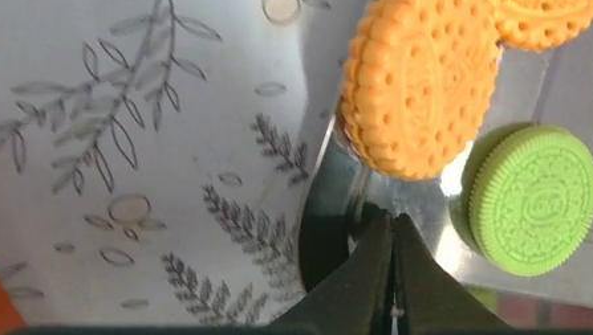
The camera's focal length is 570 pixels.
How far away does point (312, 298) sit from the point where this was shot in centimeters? about 9.2 cm
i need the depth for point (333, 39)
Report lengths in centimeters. about 13.8 cm
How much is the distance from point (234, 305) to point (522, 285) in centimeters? about 9.2 cm
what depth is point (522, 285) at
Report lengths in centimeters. about 17.6 cm
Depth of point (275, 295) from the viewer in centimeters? about 14.9 cm
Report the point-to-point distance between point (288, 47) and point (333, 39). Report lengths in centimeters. about 1.1 cm
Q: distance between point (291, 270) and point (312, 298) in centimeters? about 5.7 cm
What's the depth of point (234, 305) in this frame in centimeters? about 14.6 cm
